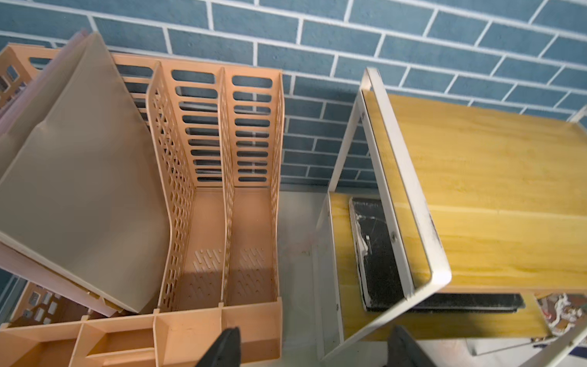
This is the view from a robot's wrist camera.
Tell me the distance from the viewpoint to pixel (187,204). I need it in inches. approx. 19.7 inches
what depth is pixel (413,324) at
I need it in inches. approx. 12.4 inches
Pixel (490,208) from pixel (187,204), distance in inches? approx. 18.3 inches
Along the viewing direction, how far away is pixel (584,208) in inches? approx. 8.7 inches
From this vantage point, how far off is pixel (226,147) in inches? approx. 15.9 inches
